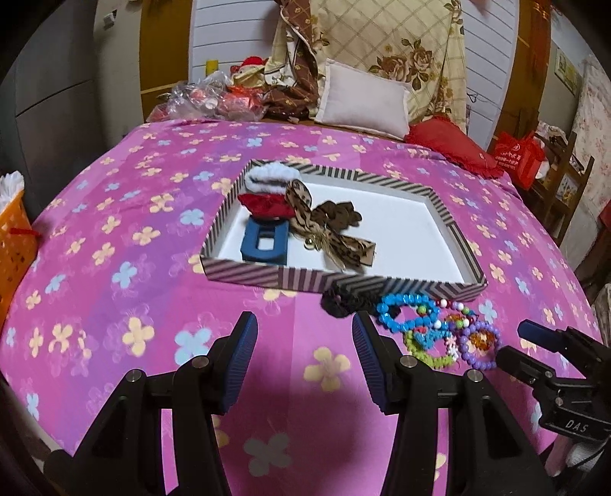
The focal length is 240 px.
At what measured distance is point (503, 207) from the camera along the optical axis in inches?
19.49

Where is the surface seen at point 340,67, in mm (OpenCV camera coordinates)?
(158, -865, 810)

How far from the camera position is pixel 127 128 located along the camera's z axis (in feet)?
3.350

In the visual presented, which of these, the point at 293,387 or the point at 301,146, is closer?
the point at 293,387

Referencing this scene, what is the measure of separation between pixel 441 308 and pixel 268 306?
20.0 centimetres

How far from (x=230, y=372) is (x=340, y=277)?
15.6 cm

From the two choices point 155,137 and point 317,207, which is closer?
point 317,207

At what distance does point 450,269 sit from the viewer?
0.939 feet

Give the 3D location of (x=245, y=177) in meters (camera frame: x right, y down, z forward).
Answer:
(-0.090, -0.117, 0.328)

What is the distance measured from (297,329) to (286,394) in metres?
0.063

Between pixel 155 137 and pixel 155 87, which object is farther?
pixel 155 87

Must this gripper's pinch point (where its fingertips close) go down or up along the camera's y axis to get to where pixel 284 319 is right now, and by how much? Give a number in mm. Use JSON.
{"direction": "down", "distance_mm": 25}

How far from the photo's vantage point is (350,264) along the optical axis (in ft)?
0.883

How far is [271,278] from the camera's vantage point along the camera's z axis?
0.727ft

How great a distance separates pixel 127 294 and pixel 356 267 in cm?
26.7

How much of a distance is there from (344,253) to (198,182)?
28.2 cm

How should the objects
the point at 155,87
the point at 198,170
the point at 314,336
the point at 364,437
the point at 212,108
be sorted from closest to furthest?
the point at 364,437 → the point at 314,336 → the point at 198,170 → the point at 212,108 → the point at 155,87

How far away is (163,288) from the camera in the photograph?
0.220m

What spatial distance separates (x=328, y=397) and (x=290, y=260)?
153 mm

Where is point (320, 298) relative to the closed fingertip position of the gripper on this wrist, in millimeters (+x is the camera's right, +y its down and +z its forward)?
(16, 8, 107)

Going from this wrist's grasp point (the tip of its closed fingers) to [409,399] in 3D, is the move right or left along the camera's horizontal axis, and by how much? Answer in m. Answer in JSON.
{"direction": "right", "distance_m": 0.032}

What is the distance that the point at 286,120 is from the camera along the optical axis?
82.3cm

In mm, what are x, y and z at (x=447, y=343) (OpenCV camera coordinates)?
(150, 93, 204)

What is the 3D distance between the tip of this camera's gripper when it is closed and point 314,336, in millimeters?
87

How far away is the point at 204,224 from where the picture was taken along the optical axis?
29.5cm

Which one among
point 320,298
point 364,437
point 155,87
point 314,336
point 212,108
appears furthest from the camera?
point 155,87

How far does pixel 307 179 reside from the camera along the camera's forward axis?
385 mm
